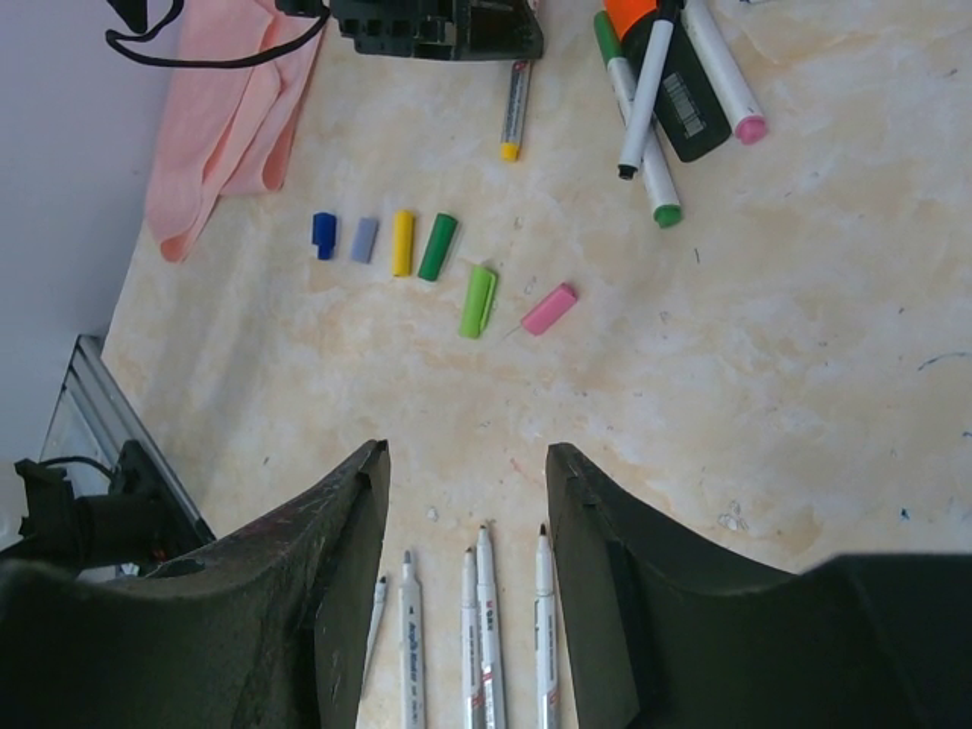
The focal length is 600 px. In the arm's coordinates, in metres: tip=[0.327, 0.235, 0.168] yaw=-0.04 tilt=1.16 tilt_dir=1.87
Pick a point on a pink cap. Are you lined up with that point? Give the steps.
Pink cap: at (555, 304)
Going straight down, the gripper lands at: (676, 460)
Offset right in the picture ≈ -0.056 m
Offset up in the picture ≈ 0.081 m
Picture right, in the arm's axes = (cos(yaw), sin(yaw)) = (cos(-0.04), sin(-0.04)) = (0.999, -0.040)
Picture up, in the arm's axes = (-sin(yaw), cos(yaw)) = (0.040, 0.999)
Move = offset right × picture right + offset up × picture up = -0.056 × (0.999, -0.040) + 0.081 × (0.040, 0.999) = (-0.053, 0.083) m
New position = tip + move = (0.327, 0.235) + (-0.053, 0.083) = (0.274, 0.318) m
Distance to move = √((-0.053)² + 0.083²) = 0.098 m
Lined up (within 0.02 m)? 0.098 ≥ 0.02, so no
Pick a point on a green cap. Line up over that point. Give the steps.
Green cap: at (441, 236)
Going straight down, the gripper lands at: (676, 460)
Offset right in the picture ≈ -0.132 m
Offset up in the picture ≈ 0.135 m
Picture right, in the arm's axes = (cos(yaw), sin(yaw)) = (cos(-0.04), sin(-0.04)) = (0.999, -0.040)
Picture up, in the arm's axes = (-sin(yaw), cos(yaw)) = (0.040, 0.999)
Move = offset right × picture right + offset up × picture up = -0.132 × (0.999, -0.040) + 0.135 × (0.040, 0.999) = (-0.126, 0.140) m
New position = tip + move = (0.327, 0.235) + (-0.126, 0.140) = (0.201, 0.375) m
Distance to move = √((-0.126)² + 0.140²) = 0.188 m
Lined up before moving (within 0.02 m)? 0.188 ≥ 0.02, so no
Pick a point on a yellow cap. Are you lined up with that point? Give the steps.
Yellow cap: at (508, 151)
Going straight down, the gripper lands at: (676, 460)
Offset right in the picture ≈ -0.083 m
Offset up in the picture ≈ 0.174 m
Picture right, in the arm's axes = (cos(yaw), sin(yaw)) = (cos(-0.04), sin(-0.04)) = (0.999, -0.040)
Picture up, in the arm's axes = (-sin(yaw), cos(yaw)) = (0.040, 0.999)
Move = offset right × picture right + offset up × picture up = -0.083 × (0.999, -0.040) + 0.174 × (0.040, 0.999) = (-0.076, 0.177) m
New position = tip + move = (0.327, 0.235) + (-0.076, 0.177) = (0.251, 0.412) m
Distance to move = √((-0.076)² + 0.177²) = 0.193 m
Lined up (within 0.02 m)? 0.193 ≥ 0.02, so no
